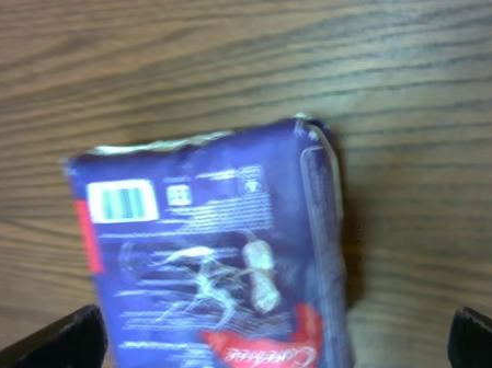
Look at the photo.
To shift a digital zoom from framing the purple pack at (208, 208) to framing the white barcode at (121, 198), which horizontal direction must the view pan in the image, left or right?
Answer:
left
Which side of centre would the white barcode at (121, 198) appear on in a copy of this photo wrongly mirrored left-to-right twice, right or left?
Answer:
left
